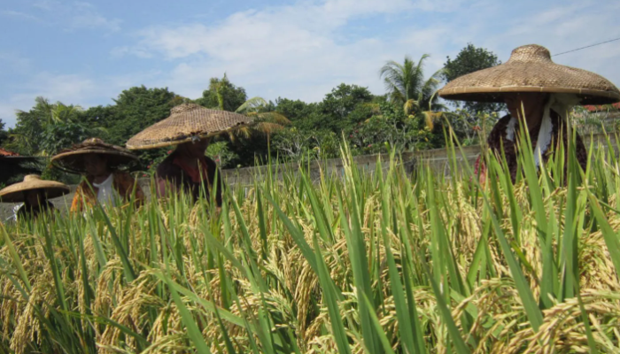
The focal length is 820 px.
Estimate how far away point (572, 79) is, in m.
2.901
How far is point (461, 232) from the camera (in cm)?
200.6
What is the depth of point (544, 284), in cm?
177.2
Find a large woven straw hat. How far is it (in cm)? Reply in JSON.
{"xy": [530, 80], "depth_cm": 286.9}
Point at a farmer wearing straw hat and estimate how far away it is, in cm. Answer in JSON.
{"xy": [189, 148], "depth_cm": 385.4}
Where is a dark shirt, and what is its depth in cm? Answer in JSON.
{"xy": [534, 136], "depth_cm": 294.8}
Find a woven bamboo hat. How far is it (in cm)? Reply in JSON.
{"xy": [187, 126], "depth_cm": 381.6}
